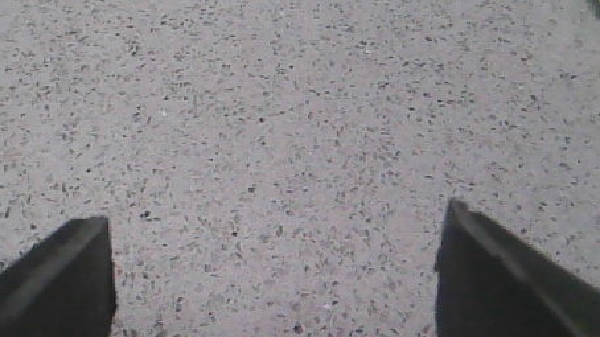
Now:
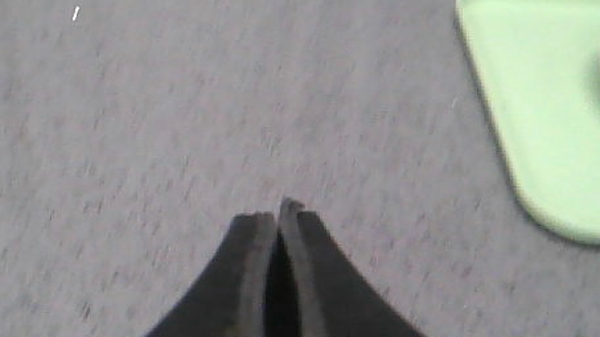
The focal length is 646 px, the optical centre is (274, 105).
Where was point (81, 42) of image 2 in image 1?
out of view
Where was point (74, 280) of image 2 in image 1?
[124, 25]
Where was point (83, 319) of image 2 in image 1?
[134, 62]
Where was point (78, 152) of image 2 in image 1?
out of view
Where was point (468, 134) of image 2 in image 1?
out of view
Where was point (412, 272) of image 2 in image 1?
[470, 55]
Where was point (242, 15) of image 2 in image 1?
out of view
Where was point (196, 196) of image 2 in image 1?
out of view
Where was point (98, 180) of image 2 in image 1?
out of view
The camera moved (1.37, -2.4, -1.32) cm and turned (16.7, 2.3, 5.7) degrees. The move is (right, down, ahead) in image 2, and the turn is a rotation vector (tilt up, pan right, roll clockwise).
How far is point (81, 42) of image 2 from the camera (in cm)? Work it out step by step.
In image 1: out of view, so can't triangulate
Depth by eye ~ 46.6 cm
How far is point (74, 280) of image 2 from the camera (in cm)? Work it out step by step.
In image 1: (124, 25)
Lens distortion: small
With the camera's turn undone = (124, 25) rotated by (-16.7, -2.3, -5.7) degrees = (97, 232)
Disparity in y = 232 - 280 = -48 px
Pixels from centre = 232 - 105 = 127 px
Depth = (focal length * move down - pixels from centre * move ahead) / disparity = (646 * (-2.4) - 127 * (-1.32)) / (-48) = (-1550.4 - (-167.64)) / (-48) = -1382.76 / (-48) = 28.8 cm
